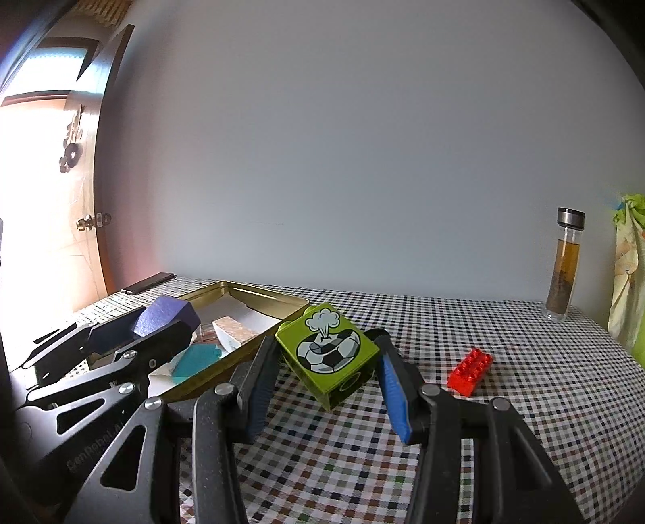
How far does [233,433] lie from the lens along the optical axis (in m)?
0.06

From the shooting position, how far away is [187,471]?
12.1 centimetres

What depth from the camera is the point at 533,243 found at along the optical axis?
360 millimetres

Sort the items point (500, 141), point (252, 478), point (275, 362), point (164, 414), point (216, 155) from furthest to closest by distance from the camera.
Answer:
point (216, 155) > point (500, 141) > point (252, 478) > point (275, 362) > point (164, 414)

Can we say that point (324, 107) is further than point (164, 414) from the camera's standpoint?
Yes

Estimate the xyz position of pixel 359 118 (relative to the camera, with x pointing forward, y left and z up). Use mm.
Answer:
(391, -64, 303)

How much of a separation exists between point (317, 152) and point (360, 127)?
0.318ft

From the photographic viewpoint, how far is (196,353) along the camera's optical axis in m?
0.25

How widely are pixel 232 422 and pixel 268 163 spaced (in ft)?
1.60

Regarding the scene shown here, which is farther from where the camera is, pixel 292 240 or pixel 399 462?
pixel 292 240

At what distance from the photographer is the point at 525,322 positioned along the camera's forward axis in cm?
32.1

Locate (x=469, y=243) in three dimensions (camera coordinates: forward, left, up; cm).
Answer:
(40.6, -27.0, 6.9)

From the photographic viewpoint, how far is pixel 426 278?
45.4 cm

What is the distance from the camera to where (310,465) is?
0.467ft

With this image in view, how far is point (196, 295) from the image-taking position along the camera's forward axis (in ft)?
1.19

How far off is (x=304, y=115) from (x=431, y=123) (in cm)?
23.9

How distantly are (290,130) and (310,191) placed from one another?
0.14 meters
